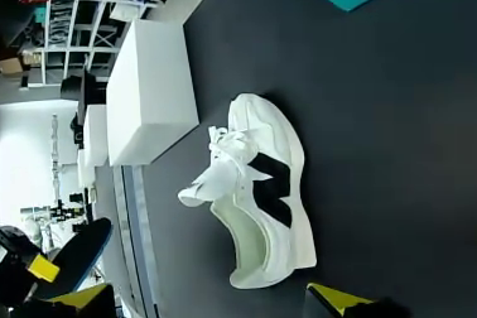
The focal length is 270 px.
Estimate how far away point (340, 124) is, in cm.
30.3
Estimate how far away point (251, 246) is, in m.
0.363
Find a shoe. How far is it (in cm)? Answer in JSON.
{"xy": [251, 178], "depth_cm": 34.0}
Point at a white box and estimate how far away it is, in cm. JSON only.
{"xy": [150, 92], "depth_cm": 53.8}
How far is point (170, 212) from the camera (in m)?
0.790
